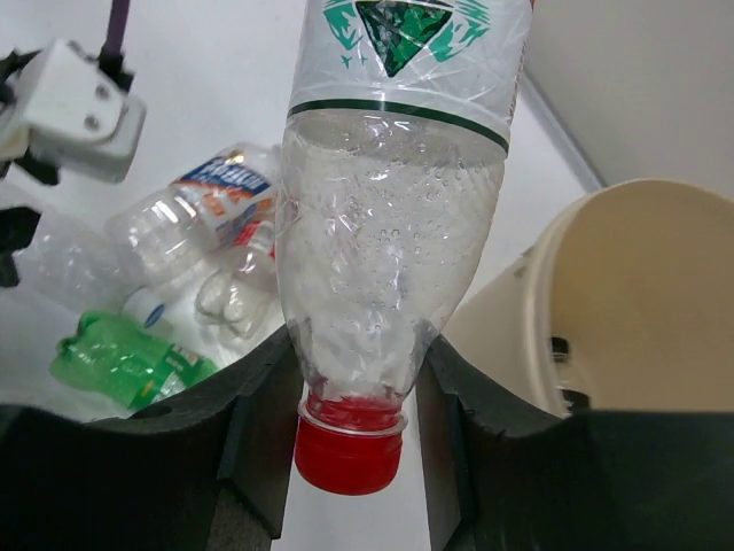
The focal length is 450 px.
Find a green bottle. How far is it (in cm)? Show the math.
Position in the image: (110, 358)
Edge pixels: (120, 403), (146, 333)
Span in the image = sqrt((146 - 120)**2 + (403 - 333)**2) = 75 px
Actual span ~ 5.6 cm
Depth = focal length * actual span / span in the image = 450 * 5.6 / 75 = 33.6 cm
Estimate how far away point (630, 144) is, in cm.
58.5
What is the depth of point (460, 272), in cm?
11.1
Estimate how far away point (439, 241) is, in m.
0.106
